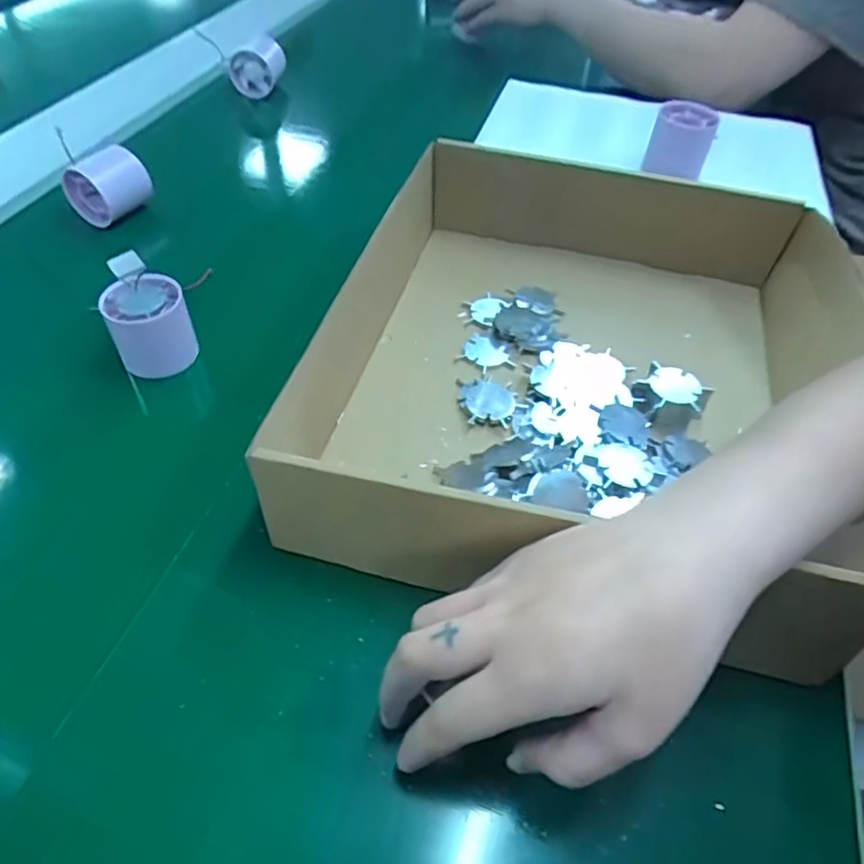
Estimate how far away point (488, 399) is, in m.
0.42
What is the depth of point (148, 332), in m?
0.44
